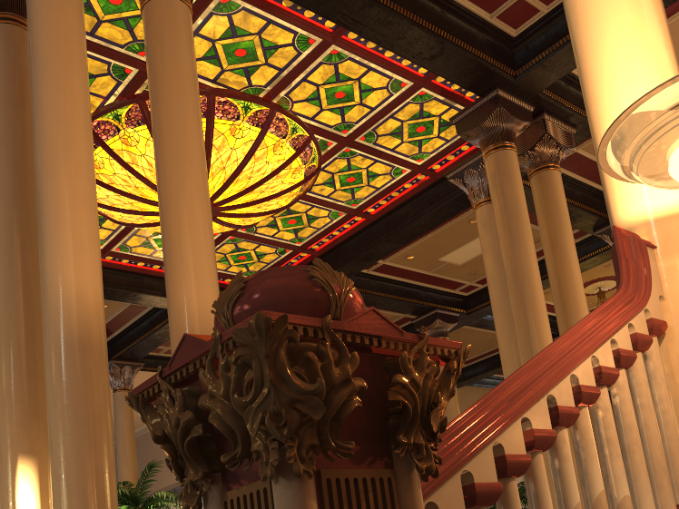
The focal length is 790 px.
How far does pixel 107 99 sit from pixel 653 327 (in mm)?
7070

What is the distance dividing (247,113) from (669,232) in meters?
6.49

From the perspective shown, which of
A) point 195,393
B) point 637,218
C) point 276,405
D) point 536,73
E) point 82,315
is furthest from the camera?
point 536,73

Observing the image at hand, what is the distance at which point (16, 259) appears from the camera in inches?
215

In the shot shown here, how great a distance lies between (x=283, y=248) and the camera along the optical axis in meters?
12.0

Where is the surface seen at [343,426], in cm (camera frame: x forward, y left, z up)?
(135, -1, -30)

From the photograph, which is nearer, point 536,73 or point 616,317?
point 616,317

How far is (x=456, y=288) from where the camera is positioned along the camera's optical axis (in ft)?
48.0

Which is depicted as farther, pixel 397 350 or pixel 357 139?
pixel 357 139

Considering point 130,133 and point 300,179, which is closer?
point 130,133

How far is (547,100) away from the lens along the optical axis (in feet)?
29.6

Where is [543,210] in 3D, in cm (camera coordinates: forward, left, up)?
(907, -227, 49)

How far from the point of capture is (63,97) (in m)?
5.22

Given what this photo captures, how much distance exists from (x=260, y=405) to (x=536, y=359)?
109 centimetres

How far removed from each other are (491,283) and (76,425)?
6038 mm

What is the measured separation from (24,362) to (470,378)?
15566mm

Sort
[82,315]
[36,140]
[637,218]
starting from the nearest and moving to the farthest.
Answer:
[637,218], [82,315], [36,140]

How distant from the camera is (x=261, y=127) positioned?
8.89m

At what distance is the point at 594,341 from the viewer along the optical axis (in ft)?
7.42

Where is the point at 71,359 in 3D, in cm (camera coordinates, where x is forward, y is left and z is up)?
(451, 151, -60)

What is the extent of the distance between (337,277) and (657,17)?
2.18 m

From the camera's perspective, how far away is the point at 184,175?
5614 mm

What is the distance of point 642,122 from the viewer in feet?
6.37
